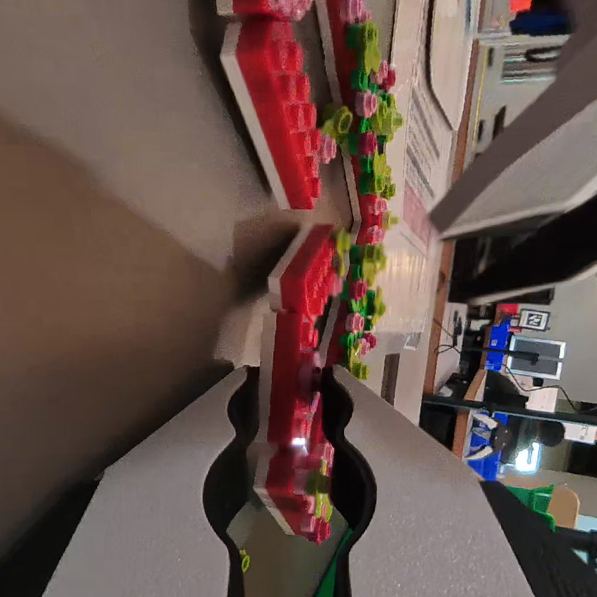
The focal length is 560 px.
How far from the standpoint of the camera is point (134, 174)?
0.357ft

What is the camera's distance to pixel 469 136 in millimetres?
1599

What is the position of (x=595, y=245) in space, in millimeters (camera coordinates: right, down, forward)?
(70, -10, 141)

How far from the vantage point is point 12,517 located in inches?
3.22

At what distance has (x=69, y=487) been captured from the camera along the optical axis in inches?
3.69

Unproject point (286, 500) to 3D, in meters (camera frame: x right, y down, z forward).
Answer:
(-0.003, 0.054, 0.139)

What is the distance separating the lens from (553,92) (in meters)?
0.110

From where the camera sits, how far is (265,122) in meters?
0.135

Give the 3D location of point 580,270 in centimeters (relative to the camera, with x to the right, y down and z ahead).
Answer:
(6.7, -0.4, 14.0)

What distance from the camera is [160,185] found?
117mm

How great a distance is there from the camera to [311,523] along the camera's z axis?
14.9 cm

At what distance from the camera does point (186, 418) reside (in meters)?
0.109
